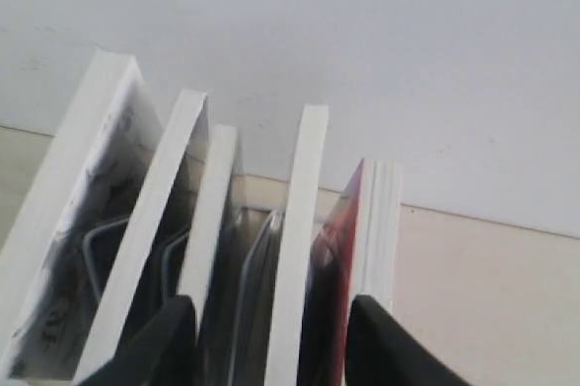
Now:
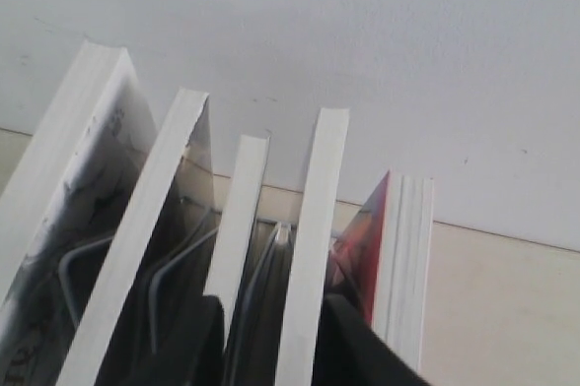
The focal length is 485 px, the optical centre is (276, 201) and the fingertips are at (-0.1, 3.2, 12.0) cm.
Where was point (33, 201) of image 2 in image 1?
[60, 186]
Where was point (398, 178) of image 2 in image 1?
[370, 166]
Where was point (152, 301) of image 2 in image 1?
[164, 269]
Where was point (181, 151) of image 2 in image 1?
[183, 147]
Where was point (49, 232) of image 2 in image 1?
[75, 212]
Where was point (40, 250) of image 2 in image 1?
[69, 227]
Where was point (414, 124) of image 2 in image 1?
[390, 117]
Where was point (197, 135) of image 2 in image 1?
[198, 132]
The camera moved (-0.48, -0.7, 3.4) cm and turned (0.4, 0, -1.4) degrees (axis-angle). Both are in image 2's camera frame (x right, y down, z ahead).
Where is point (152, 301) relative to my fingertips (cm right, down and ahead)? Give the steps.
In image 1: (164, 269)
Lens distortion: small
With the camera's turn undone = (164, 269) rotated by (-0.4, 0, 1.4) degrees = (162, 270)
Disparity in y = 270 − 301 = -31 px
Pixels from centre = 270 − 201 = 69 px
Depth = (focal length × move down − pixels from centre × move ahead) ÷ disparity = (485 × (-0.7) − 69 × 3.4) ÷ (-31) = (-339.5 − 234.6) ÷ (-31) = -574.1 ÷ (-31) = 18.5 cm
Right of the camera = (x − centre x) × depth ÷ focal length = (152 − 276) × 18.5 ÷ 485 = -4.7 cm
Down from the camera = (y − centre y) × depth ÷ focal length = (301 − 201) × 18.5 ÷ 485 = 3.8 cm
Offset = (right, down, depth) − fingertips = (-4.7, 3.8, 18.5) − (-0.1, 3.2, 12.0) = (-4.6, 0.6, 6.5) cm
Would the fingertips close on that exact spot? no
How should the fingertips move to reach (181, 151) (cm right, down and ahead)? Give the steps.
In image 1: (183, 147)
Lens distortion: small
With the camera's turn undone = (183, 147) rotated by (-0.4, 0, 1.4) degrees = (184, 148)
Disparity in x = 184 − 181 = 3 px, too small to triangulate
Depth by eye ≈ 18.1 cm
Right of the camera = (x − centre x) × depth ÷ focal length = (181 − 276) × 18.1 ÷ 485 = -3.5 cm
Down from the camera = (y − centre y) × depth ÷ focal length = (151 − 201) × 18.1 ÷ 485 = -1.9 cm
Offset = (right, down, depth) − fingertips = (-3.5, -1.9, 18.1) − (-0.1, 3.2, 12.0) = (-3.4, -5.1, 6.1) cm
Would the fingertips close on that exact spot? no
